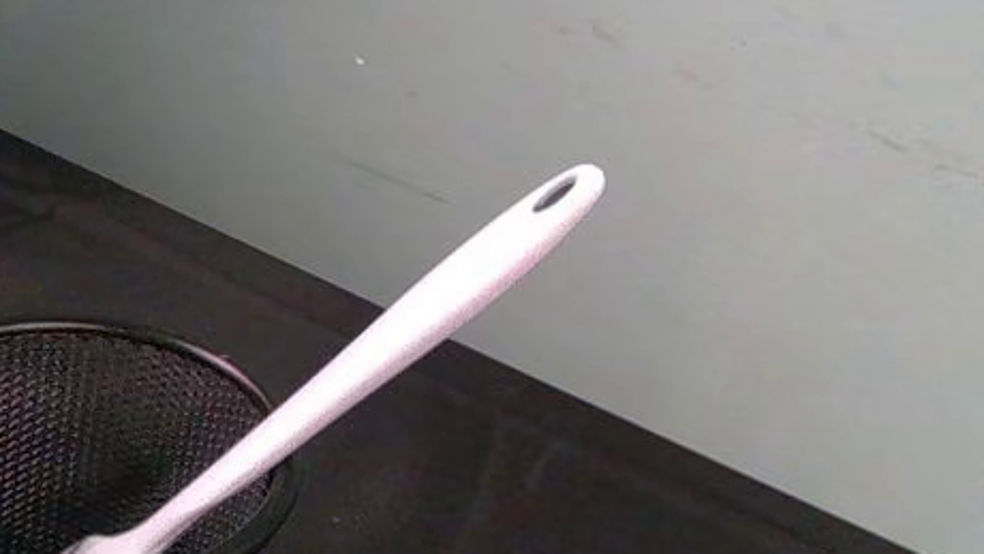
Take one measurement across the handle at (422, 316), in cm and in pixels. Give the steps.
Real span ≈ 13.3 cm
Edges: (137, 545), (602, 173)
Span in pixels = √((602 - 137)² + (545 - 173)²) = 595 px
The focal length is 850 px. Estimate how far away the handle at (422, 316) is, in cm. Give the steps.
Distance from the camera = focal length × real span / span in pixels = 850 × 13.3 / 595 = 19.0 cm
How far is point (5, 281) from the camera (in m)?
0.382
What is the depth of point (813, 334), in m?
0.707
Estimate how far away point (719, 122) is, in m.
0.668
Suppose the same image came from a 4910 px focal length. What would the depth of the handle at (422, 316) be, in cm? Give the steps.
Distance from the camera = focal length × real span / span in pixels = 4910 × 13.3 / 595 = 109.8 cm
